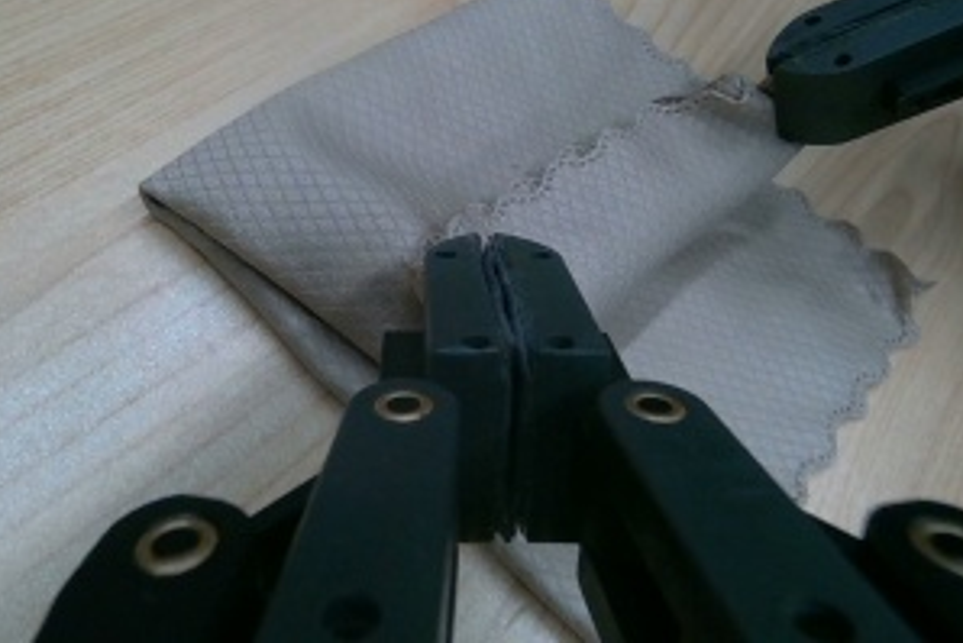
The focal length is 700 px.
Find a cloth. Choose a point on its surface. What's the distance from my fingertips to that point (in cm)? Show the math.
Where the fingertips would meet: at (477, 302), depth ≈ 11.4 cm
Cloth: at (515, 121), depth ≈ 16.7 cm
Forward = object depth - fingertip depth = 16.7 - 11.4 = 5.3 cm
Right of the fingertips ≈ 1.4 cm
Down from the fingertips ≈ -4.0 cm
Total distance = sqrt(forward^2 + right^2 + down^2) = sqrt(5.3^2 + 1.4^2 + (-4.0)^2) = 6.8 cm
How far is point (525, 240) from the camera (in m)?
0.107
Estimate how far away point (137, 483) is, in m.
0.114
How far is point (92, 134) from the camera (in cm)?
14.5
